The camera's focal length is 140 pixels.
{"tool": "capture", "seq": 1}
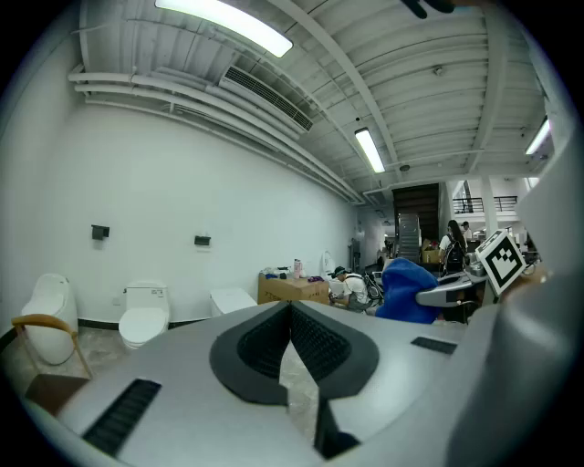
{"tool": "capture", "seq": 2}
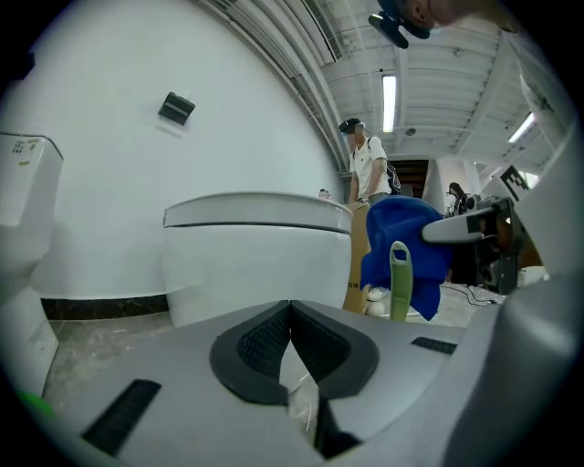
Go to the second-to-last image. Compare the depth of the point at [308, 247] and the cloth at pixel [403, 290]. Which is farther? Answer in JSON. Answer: {"estimate": "point at [308, 247]"}
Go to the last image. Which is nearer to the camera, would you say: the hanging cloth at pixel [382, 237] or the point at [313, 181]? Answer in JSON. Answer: {"estimate": "hanging cloth at pixel [382, 237]"}
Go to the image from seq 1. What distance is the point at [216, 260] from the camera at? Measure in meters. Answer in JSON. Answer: {"estimate_m": 1.51}
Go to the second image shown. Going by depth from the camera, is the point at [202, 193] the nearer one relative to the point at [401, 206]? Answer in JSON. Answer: {"estimate": false}
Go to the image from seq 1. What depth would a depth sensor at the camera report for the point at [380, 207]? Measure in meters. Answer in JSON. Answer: {"estimate_m": 4.26}
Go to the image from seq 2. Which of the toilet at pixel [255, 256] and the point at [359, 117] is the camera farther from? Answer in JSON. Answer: {"estimate": "point at [359, 117]"}
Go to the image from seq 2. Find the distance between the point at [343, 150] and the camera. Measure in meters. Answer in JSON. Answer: {"estimate_m": 2.71}
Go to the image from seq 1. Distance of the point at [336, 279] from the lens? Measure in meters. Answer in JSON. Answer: {"estimate_m": 2.14}
